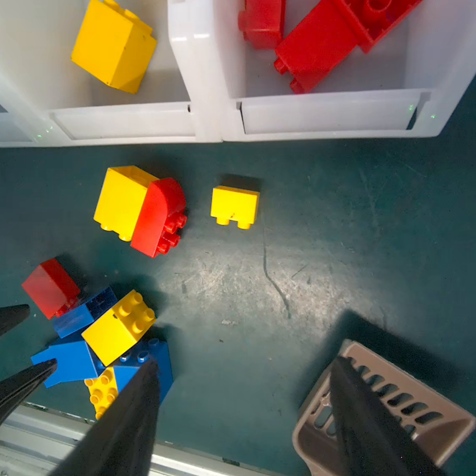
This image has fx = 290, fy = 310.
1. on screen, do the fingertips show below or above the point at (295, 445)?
above
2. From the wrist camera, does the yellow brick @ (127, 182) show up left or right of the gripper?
left
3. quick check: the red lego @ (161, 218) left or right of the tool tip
left
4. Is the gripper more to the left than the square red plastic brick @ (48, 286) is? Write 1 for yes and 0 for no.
0
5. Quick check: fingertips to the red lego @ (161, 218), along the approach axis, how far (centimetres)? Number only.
11.3
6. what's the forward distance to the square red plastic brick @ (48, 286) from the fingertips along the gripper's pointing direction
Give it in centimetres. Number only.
13.4
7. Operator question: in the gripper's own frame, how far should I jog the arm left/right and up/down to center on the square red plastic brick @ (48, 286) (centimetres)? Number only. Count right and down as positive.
[-16.1, 7.3]
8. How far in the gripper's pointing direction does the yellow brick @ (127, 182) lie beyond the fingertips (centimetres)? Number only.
12.5
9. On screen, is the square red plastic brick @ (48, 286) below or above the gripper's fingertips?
above
